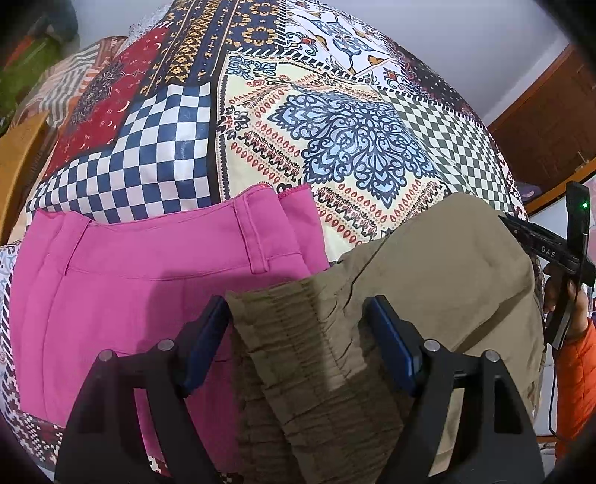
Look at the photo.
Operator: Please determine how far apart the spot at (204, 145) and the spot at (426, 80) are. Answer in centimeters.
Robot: 37.4cm.
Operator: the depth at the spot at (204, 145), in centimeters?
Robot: 14.1cm.
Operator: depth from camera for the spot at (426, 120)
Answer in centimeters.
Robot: 24.1cm.
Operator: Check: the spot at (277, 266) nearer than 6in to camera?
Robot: Yes.
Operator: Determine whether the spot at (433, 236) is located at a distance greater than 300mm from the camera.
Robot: No.
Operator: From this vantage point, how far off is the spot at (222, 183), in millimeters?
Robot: 146mm.
